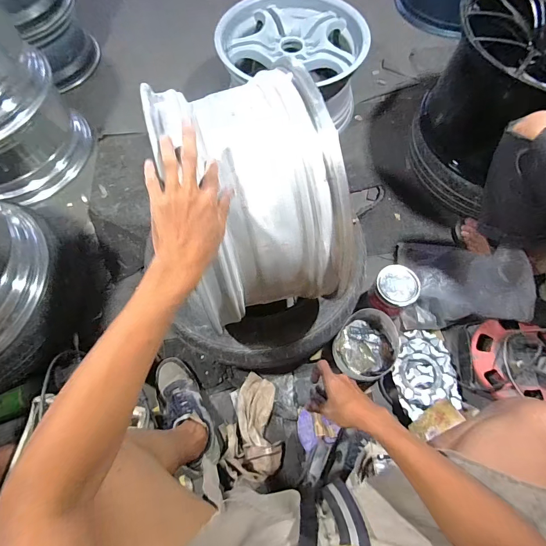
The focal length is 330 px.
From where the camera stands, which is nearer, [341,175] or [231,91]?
[341,175]

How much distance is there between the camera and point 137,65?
1.444 meters

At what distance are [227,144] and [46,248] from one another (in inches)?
24.38

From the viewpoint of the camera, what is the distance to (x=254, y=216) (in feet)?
1.552

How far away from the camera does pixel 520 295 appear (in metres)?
0.750

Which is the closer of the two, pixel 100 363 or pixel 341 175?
pixel 100 363

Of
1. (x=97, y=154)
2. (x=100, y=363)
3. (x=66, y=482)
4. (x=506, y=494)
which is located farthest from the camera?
(x=97, y=154)

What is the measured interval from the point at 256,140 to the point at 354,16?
2.829ft

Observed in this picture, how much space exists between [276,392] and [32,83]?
110.8 centimetres

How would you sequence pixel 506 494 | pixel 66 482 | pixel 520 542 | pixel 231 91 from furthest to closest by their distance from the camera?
pixel 231 91, pixel 506 494, pixel 520 542, pixel 66 482

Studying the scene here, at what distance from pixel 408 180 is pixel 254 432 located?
85.6 centimetres

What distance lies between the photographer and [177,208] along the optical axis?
385 millimetres

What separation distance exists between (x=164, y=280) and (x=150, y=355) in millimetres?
77

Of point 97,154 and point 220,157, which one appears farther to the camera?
point 97,154

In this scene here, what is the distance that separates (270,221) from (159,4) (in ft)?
5.835

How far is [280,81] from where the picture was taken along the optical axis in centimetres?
51.7

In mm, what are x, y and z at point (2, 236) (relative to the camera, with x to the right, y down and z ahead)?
(-581, -78, 709)

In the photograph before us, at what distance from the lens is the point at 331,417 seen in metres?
0.567

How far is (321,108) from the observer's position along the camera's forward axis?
462 mm

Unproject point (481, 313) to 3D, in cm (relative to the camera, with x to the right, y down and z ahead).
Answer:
(49.1, 9.7, 77.9)

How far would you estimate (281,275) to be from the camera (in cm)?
53.0

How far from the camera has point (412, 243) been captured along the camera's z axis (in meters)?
0.957

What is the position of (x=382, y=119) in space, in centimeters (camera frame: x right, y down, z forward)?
(37.9, -53.1, 114.2)
